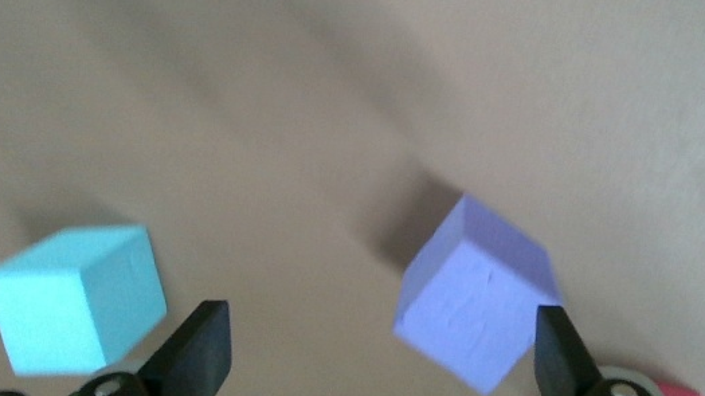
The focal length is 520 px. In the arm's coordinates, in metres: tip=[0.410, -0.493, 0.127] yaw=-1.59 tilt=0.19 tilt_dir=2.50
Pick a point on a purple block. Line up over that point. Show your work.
Purple block: pixel (477, 293)
Going straight down, the gripper lands at: (424, 186)
Error right in the image ≈ 0.030 m
Error up in the image ≈ -0.031 m
Image right, in the arm's axes = (cos(yaw), sin(yaw)) = (cos(-1.59), sin(-1.59)) = (-0.019, -1.000)
Image up, in the arm's axes = (-sin(yaw), cos(yaw)) = (1.000, -0.019)
Move = error right × image right + error up × image up = 0.030 × (-0.019, -1.000) + (-0.031) × (1.000, -0.019) = (-0.032, -0.029) m
Target = tip + move = (0.410, -0.493) + (-0.032, -0.029) = (0.378, -0.522) m
Length of the move = √((-0.032)² + (-0.029)²) = 0.043 m
Lined up already (within 0.02 m)? 0.043 ≥ 0.02, so no
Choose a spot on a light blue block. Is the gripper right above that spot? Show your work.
Light blue block: pixel (77, 295)
Going straight down, the gripper lands at: (424, 186)
Error right in the image ≈ -0.178 m
Error up in the image ≈ -0.043 m
Image right, in the arm's axes = (cos(yaw), sin(yaw)) = (cos(-1.59), sin(-1.59)) = (-0.019, -1.000)
Image up, in the arm's axes = (-sin(yaw), cos(yaw)) = (1.000, -0.019)
Move = error right × image right + error up × image up = -0.178 × (-0.019, -1.000) + (-0.043) × (1.000, -0.019) = (-0.040, 0.179) m
Target = tip + move = (0.410, -0.493) + (-0.040, 0.179) = (0.370, -0.314) m
Length of the move = √((-0.040)² + 0.179²) = 0.183 m
Lined up (within 0.02 m)? 0.183 ≥ 0.02, so no
